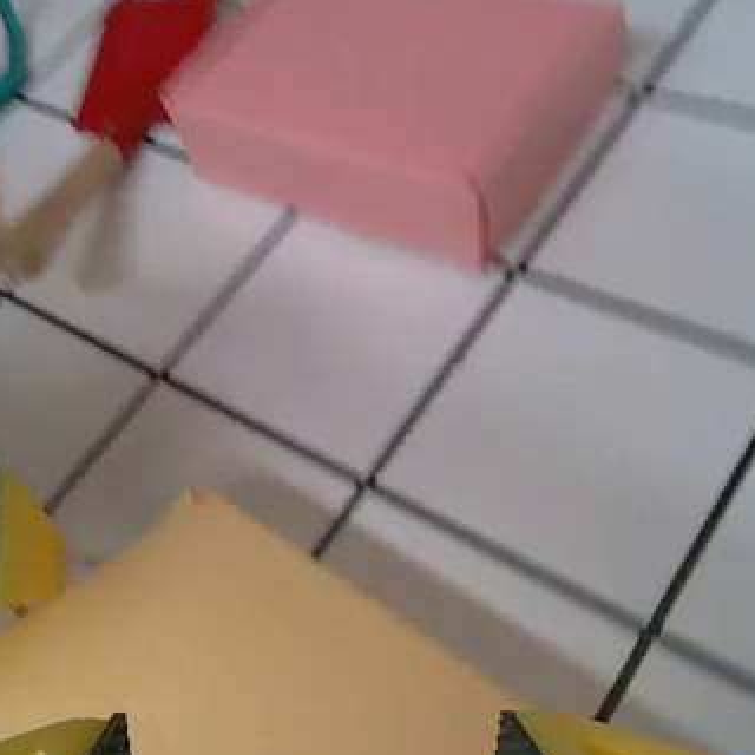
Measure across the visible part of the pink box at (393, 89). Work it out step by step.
Actual span ≈ 16.0 cm
Opposite edges: (213, 38), (579, 143)
Span in the image = √((579 - 213)² + (143 - 38)²) = 381 px
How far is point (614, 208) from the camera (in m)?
0.347
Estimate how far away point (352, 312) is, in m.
0.355
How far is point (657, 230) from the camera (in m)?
0.337
